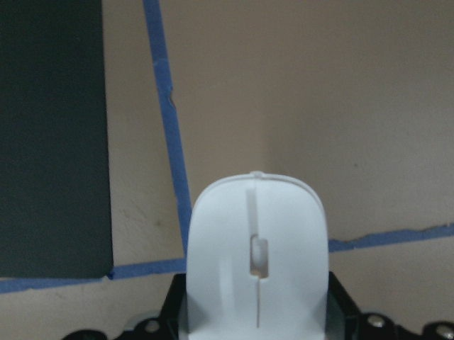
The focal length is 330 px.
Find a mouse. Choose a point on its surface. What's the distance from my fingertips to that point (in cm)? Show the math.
Where the fingertips would meet: pixel (252, 289), depth ≈ 16.0 cm
Mouse: pixel (257, 269), depth ≈ 13.3 cm
Ahead = object depth - fingertip depth = 13.3 - 16.0 = -2.7 cm
Right of the fingertips ≈ 0.0 cm
Down from the fingertips ≈ -1.8 cm
Total distance = √(ahead² + right² + down²) = √((-2.7)² + 0.0² + (-1.8)²) = 3.2 cm
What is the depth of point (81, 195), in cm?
21.9
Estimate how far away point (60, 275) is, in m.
0.23
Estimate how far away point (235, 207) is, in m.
0.13
